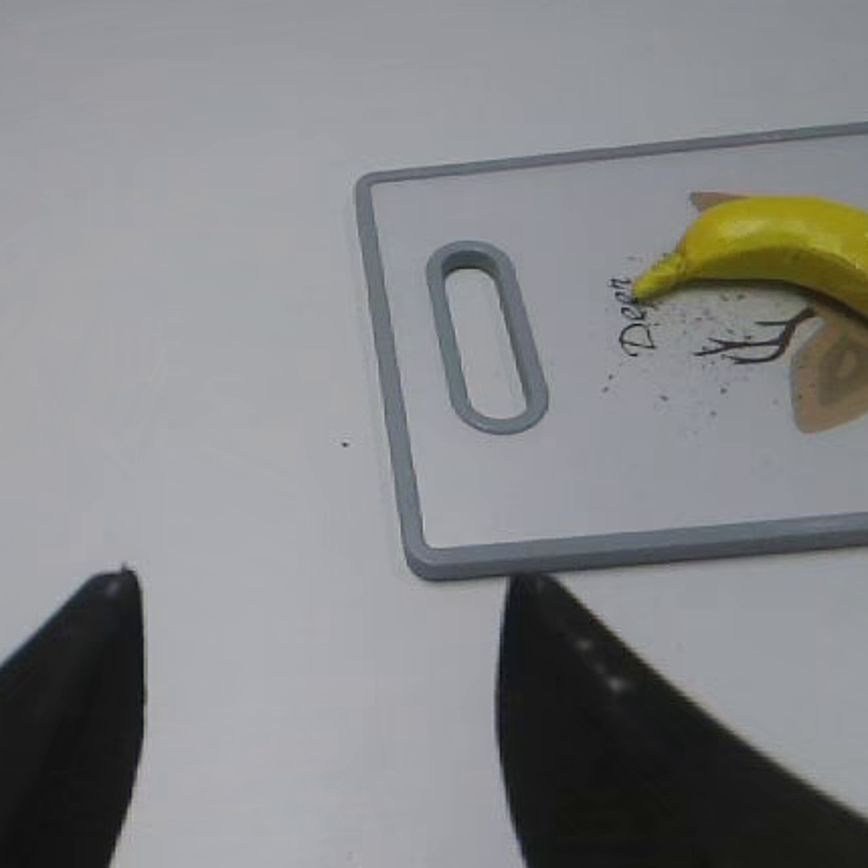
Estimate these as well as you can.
Prompt: The banana: left or right of the hand?
Response: right

Prompt: Quick check: fingertips to the banana, along the approach axis, how far?
Response: approx. 31 cm

